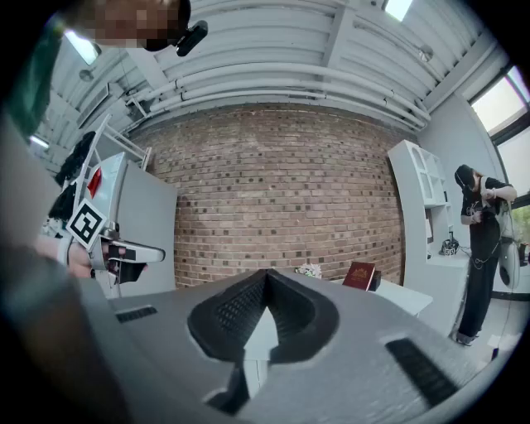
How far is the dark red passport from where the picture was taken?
58.5 cm
